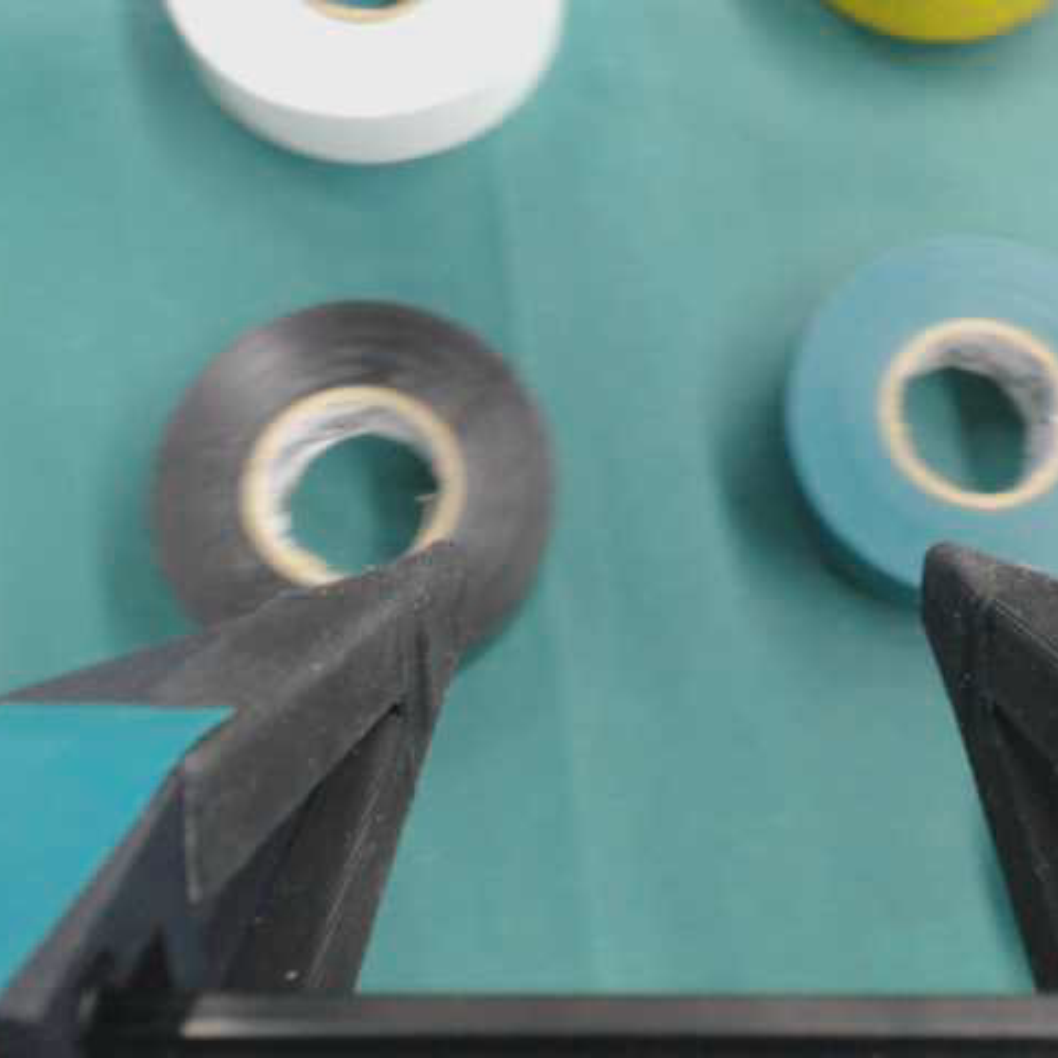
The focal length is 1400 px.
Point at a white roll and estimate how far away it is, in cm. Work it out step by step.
Position in the image: (406, 78)
Edges: (206, 81), (538, 81)
Span in pixels = 538 - 206 = 332 px
Actual span: about 6.5 cm
Distance = focal length * actual span / span in pixels = 1400 * 6.5 / 332 = 27.4 cm
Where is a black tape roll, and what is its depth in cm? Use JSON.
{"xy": [322, 375], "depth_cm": 24.8}
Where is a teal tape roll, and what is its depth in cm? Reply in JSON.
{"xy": [999, 309], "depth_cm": 26.4}
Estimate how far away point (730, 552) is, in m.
0.27
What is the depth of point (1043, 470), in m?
0.26
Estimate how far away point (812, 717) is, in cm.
25.9
